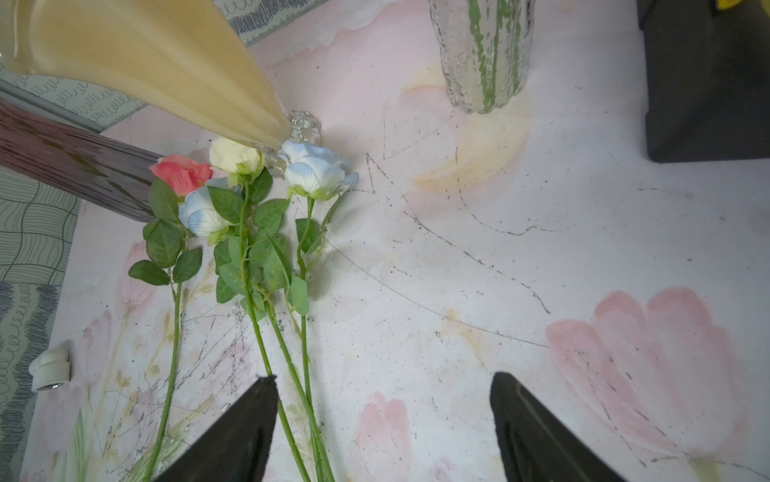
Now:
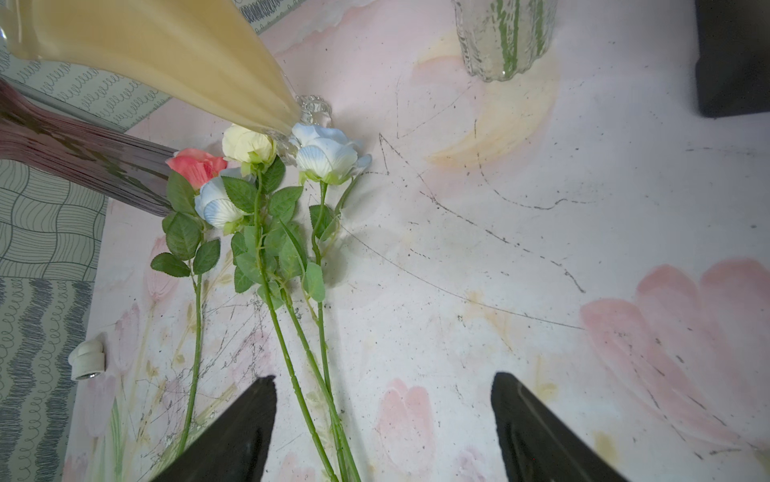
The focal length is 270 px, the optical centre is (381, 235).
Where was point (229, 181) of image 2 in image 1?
[216, 191]
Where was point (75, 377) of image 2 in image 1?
[36, 388]
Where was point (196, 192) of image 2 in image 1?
[180, 200]
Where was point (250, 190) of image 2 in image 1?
[236, 200]
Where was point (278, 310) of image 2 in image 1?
[261, 321]
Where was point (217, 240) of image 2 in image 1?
[199, 248]
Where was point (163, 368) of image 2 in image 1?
[136, 378]
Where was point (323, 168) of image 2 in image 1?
[311, 185]
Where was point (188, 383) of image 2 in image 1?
[163, 394]
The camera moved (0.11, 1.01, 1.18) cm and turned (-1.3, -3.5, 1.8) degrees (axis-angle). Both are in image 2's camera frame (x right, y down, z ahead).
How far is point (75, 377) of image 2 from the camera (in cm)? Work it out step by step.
Same point in image 1: (36, 388)
Lens distortion: small, but non-square pixels can throw off triangulation
Depth ~ 43.8 cm
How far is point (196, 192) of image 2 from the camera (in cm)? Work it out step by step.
Same point in image 1: (180, 200)
Lens distortion: small
Without the rotation = (180, 200) rotated by (1.3, 3.5, -1.8) degrees = (203, 201)
Parallax in y = 201 - 192 = 9 px, too small to triangulate
Depth ~ 39.6 cm
